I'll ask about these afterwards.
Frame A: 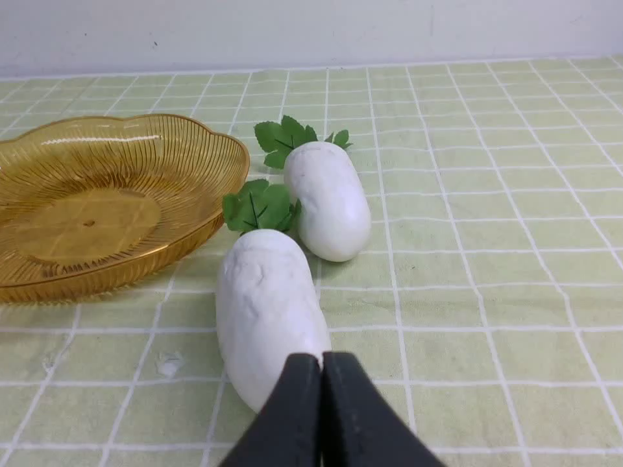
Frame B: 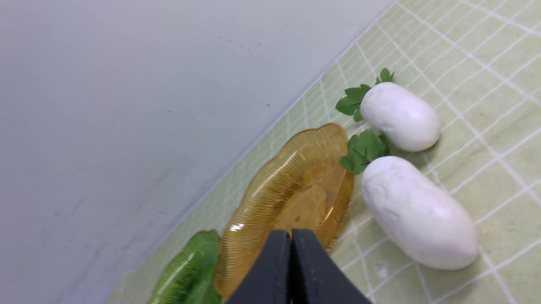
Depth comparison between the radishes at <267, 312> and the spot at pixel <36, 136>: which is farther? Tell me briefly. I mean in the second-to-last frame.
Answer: The spot at pixel <36, 136>, I'd say.
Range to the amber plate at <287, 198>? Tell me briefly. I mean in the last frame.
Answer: Around 0.540 m.
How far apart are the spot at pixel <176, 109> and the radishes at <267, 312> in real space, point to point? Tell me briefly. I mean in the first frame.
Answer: Just about 0.434 m.
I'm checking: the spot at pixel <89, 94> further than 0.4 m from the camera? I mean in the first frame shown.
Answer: Yep
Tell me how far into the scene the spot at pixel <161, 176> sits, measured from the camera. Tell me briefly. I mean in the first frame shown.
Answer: 0.491 m, roughly.
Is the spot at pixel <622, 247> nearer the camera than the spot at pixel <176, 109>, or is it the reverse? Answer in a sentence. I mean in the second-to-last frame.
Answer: The spot at pixel <622, 247> is nearer.
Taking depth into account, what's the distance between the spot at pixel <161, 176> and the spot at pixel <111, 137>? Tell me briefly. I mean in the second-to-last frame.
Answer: Straight line: 0.063 m.
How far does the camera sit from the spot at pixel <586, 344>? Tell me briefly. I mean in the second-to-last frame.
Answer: Maybe 0.329 m.
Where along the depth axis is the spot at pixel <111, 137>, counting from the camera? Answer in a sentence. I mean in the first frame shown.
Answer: I'd say 0.511 m.
